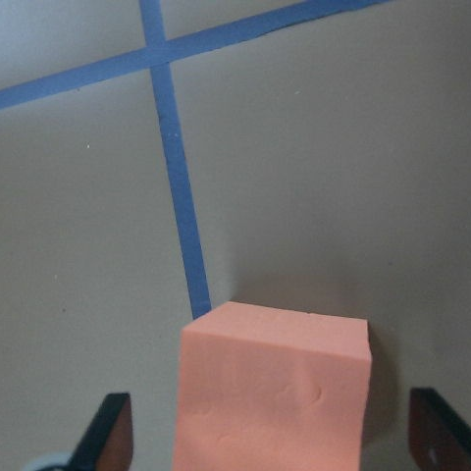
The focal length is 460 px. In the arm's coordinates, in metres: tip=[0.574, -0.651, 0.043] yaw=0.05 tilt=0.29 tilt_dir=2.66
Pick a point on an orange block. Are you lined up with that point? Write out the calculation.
Orange block: pixel (274, 380)
Going straight down, the gripper lands at: (267, 401)
Error right in the image ≈ 0.006 m
Error up in the image ≈ 0.012 m
Image right, in the arm's axes = (cos(yaw), sin(yaw)) = (cos(0.05), sin(0.05)) = (0.999, 0.050)
Image up, in the arm's axes = (-sin(yaw), cos(yaw)) = (-0.050, 0.999)
Move = error right × image right + error up × image up = 0.006 × (0.999, 0.050) + 0.012 × (-0.050, 0.999) = (0.005, 0.012) m
New position = tip + move = (0.574, -0.651) + (0.005, 0.012) = (0.579, -0.639) m
Distance to move = √(0.005² + 0.012²) = 0.013 m
Lined up (within 0.02 m)? 0.013 < 0.02, so yes
